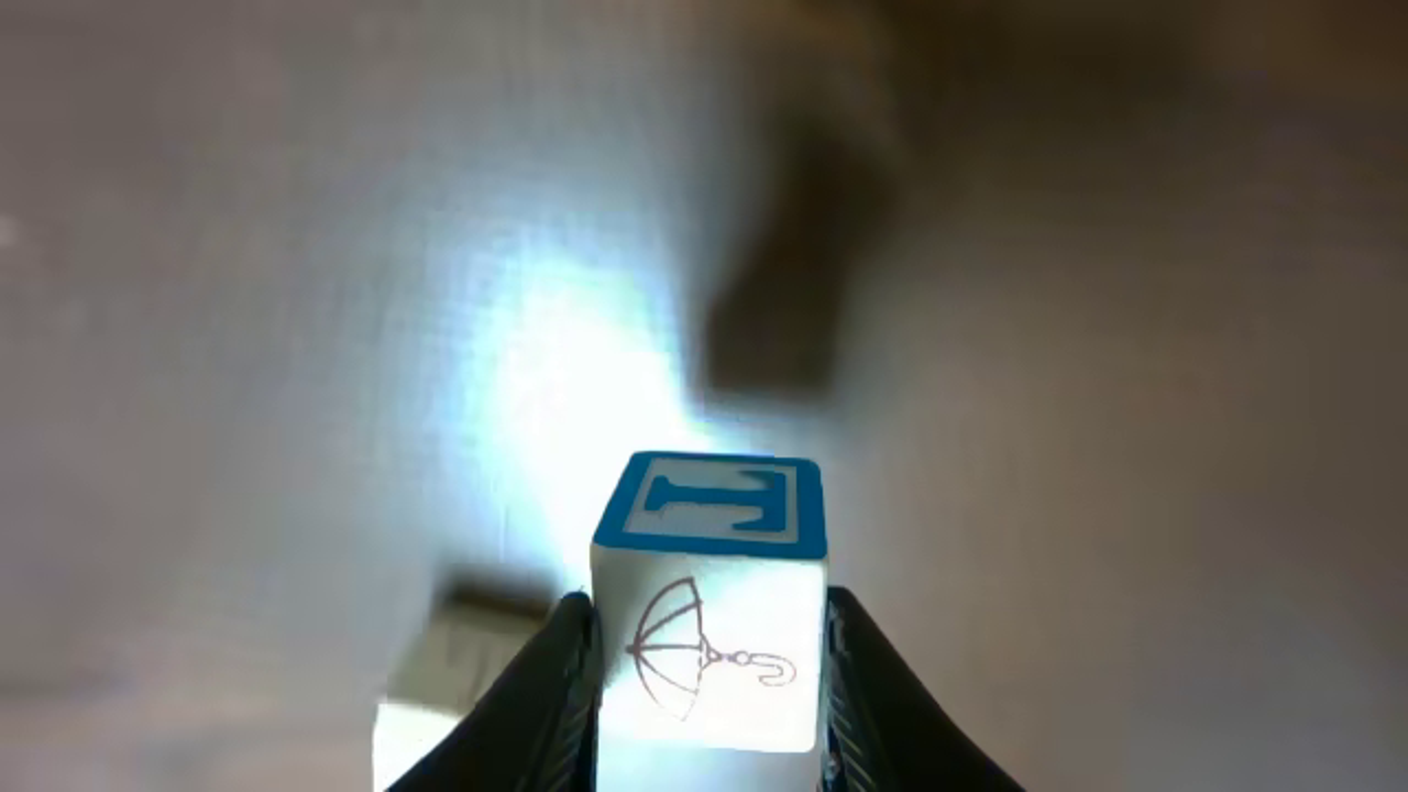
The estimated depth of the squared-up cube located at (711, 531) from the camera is 9 cm.
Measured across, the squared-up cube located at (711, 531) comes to 3 cm.
